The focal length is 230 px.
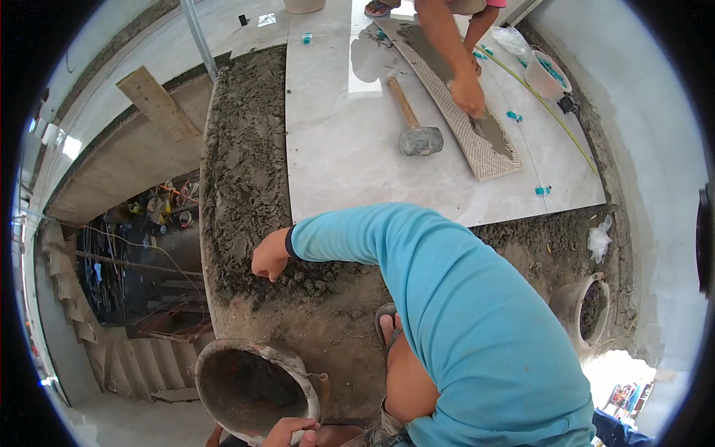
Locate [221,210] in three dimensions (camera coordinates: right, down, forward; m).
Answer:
(-0.371, -0.078, 0.510)

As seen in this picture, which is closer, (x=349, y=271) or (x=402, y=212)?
(x=402, y=212)

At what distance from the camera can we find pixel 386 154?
56.3cm

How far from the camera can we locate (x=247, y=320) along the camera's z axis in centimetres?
54.1

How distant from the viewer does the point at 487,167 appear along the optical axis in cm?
55.9

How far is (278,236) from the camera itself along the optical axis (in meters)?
0.385

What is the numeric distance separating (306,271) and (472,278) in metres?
0.444

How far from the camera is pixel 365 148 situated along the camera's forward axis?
0.556m

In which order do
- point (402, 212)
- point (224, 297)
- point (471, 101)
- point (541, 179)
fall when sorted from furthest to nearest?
1. point (541, 179)
2. point (224, 297)
3. point (471, 101)
4. point (402, 212)

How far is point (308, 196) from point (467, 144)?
1.495ft

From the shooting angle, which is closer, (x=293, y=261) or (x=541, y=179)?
(x=293, y=261)

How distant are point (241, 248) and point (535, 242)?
0.911 metres

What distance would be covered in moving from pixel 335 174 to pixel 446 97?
1.405 ft

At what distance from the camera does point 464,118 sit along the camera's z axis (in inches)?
22.46

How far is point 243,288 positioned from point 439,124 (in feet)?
2.324

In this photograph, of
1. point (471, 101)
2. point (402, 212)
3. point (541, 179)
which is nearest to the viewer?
point (402, 212)

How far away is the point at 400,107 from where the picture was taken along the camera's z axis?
0.552m

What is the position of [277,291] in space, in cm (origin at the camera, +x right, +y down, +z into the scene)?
(-22.5, 13.2, 55.9)

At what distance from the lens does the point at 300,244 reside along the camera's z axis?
35.5cm

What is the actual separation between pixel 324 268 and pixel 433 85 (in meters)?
0.639

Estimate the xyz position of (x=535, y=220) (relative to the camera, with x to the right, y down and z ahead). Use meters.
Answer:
(0.593, -0.068, 0.627)

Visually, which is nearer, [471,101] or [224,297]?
[471,101]

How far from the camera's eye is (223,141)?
520 mm
